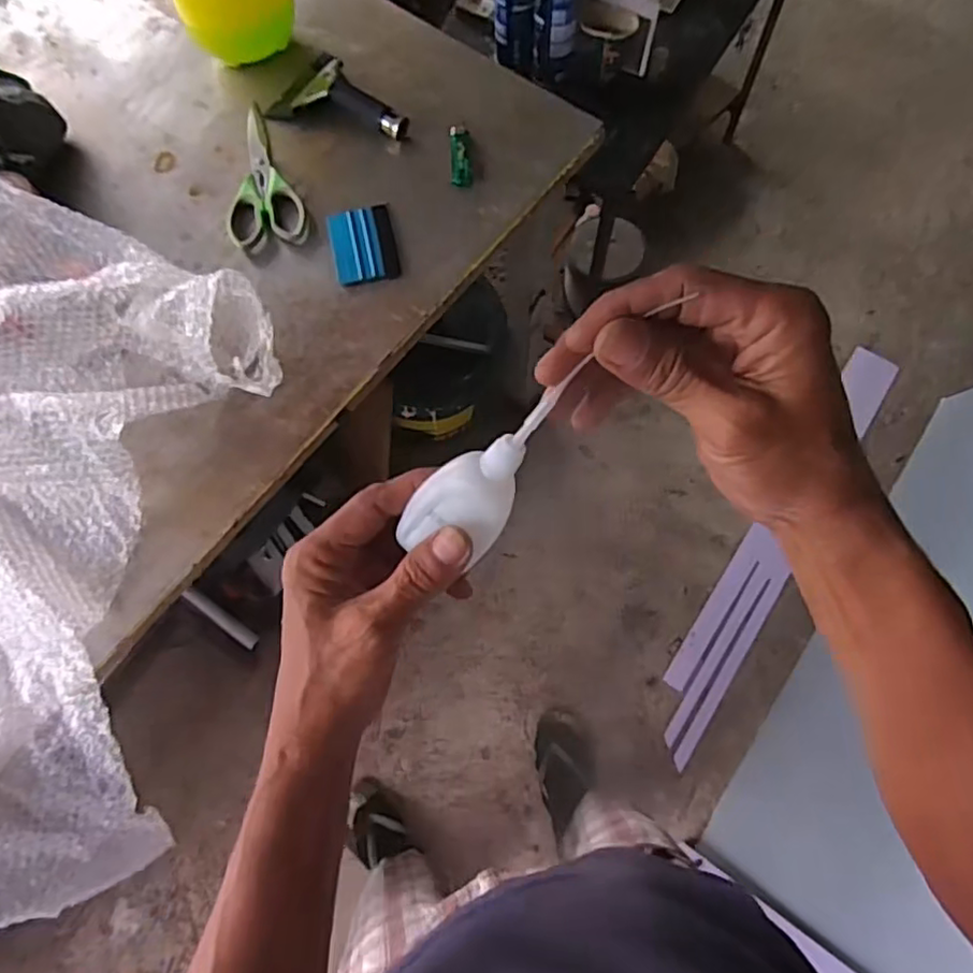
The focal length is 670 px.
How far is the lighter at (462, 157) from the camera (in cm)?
81.5
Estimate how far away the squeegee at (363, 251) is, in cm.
78.2
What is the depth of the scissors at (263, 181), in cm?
81.2
